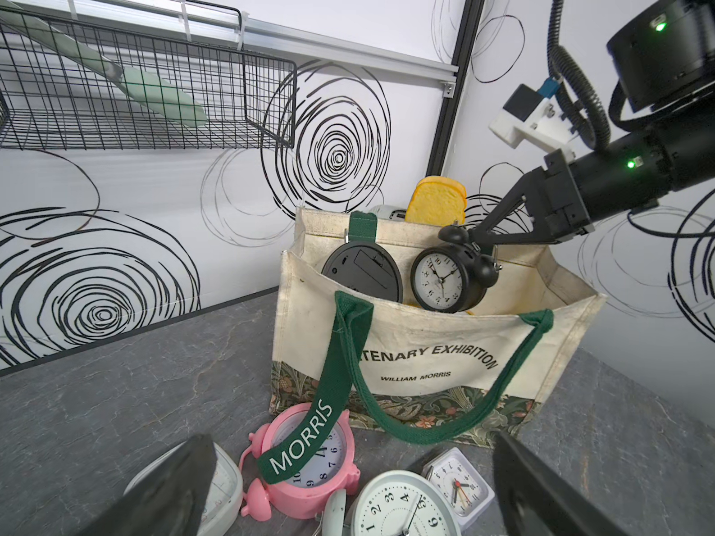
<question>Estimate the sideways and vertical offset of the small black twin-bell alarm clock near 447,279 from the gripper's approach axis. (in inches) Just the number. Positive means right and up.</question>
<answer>+4.3, -3.0</answer>
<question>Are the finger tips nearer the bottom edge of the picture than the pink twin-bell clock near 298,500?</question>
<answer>no</answer>
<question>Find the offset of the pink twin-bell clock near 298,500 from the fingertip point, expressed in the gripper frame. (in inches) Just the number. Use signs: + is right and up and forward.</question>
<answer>-2.1, -9.3, +4.3</answer>
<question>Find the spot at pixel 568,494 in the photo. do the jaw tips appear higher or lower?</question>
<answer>higher</answer>
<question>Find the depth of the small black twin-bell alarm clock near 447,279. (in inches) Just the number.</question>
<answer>13.9</answer>
